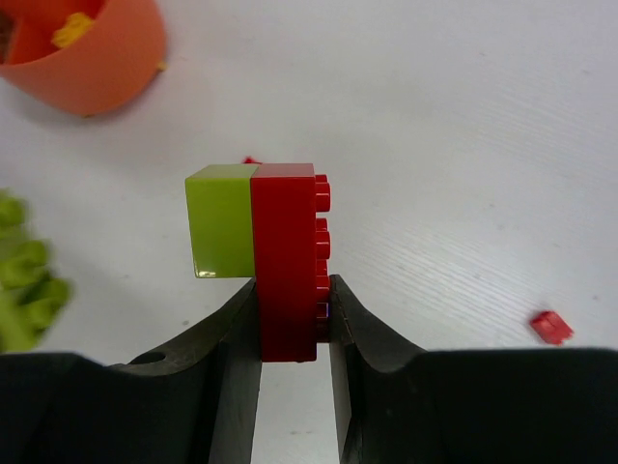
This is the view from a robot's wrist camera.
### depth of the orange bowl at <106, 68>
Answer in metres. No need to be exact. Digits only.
0.31

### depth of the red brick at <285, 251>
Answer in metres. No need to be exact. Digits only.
0.12

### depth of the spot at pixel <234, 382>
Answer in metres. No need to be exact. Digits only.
0.08

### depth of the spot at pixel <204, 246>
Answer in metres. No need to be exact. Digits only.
0.12

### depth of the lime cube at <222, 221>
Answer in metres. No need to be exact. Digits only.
0.12

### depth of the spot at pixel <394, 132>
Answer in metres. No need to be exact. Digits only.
0.33

